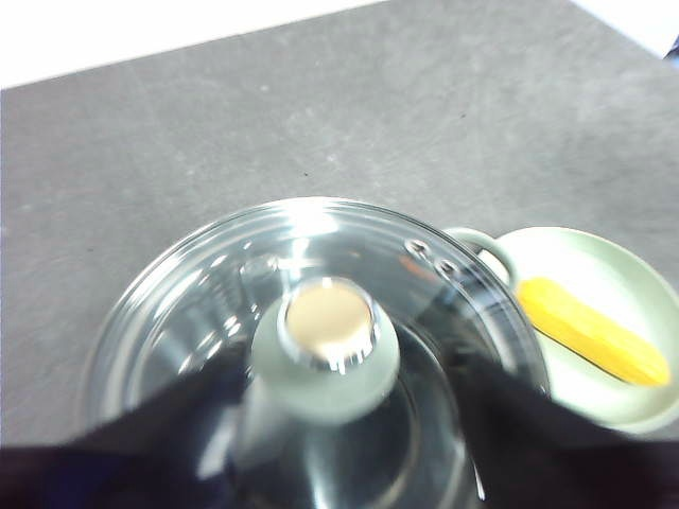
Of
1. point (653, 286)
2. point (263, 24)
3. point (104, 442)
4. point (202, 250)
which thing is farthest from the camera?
point (263, 24)

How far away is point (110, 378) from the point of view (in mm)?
252

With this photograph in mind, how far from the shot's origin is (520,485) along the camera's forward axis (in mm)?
88

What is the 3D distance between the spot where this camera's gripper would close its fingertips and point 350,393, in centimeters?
8.9

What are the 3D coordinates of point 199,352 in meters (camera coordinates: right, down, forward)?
(-0.095, 0.063, 0.311)

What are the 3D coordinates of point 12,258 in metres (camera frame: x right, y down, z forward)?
(-0.311, 0.003, 0.449)

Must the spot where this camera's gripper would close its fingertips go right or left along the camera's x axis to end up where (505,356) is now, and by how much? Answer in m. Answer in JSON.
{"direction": "right", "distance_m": 0.091}

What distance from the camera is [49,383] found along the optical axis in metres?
0.383

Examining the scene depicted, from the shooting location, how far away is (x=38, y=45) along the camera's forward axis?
58.3 cm

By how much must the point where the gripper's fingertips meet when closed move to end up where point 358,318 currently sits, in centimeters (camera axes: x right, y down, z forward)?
(0.5, 0.1, 7.7)

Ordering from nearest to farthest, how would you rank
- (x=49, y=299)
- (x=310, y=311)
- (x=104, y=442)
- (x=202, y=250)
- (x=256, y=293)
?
(x=104, y=442) < (x=310, y=311) < (x=202, y=250) < (x=256, y=293) < (x=49, y=299)

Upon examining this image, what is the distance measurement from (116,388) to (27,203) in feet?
1.105

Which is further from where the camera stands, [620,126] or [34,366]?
[620,126]

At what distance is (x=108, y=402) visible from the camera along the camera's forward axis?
24.5cm

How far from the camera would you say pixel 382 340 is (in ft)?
0.725

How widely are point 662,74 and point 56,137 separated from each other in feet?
2.721

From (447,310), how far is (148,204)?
1.114ft

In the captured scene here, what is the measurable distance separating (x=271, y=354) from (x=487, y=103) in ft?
1.768

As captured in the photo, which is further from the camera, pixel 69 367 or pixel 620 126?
pixel 620 126

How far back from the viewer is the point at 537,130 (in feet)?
2.030

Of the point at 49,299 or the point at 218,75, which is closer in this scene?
the point at 49,299

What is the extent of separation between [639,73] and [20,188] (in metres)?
0.824

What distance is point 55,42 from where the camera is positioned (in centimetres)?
59.2

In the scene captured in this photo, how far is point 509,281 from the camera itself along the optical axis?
1.063 feet

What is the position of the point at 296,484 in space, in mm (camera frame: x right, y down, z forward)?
(-29, 132, 278)

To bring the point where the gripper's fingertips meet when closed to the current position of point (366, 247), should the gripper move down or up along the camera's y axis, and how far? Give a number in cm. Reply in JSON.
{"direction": "up", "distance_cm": 3.2}

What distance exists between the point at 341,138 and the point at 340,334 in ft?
1.362
